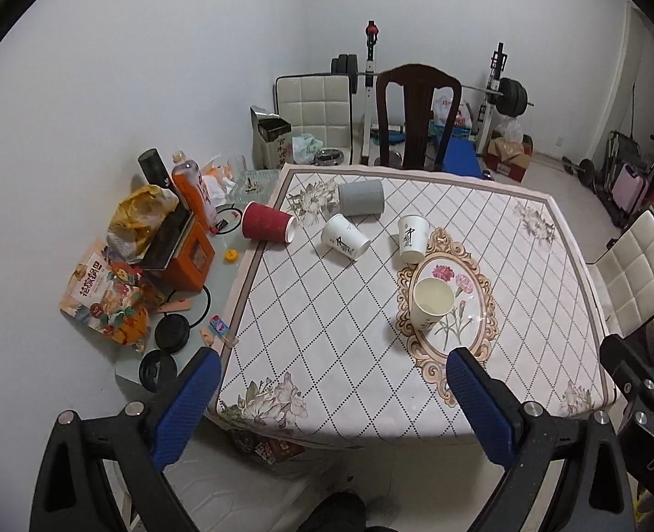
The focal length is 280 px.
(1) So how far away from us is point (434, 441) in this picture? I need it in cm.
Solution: 38.4 cm
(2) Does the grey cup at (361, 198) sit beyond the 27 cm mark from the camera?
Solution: yes
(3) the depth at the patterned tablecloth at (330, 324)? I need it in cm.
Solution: 51.7 cm
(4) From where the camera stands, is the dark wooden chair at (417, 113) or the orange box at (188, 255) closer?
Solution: the orange box
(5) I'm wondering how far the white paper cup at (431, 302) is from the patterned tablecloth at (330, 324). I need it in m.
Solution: 0.189 m
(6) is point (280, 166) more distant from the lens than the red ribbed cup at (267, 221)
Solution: yes
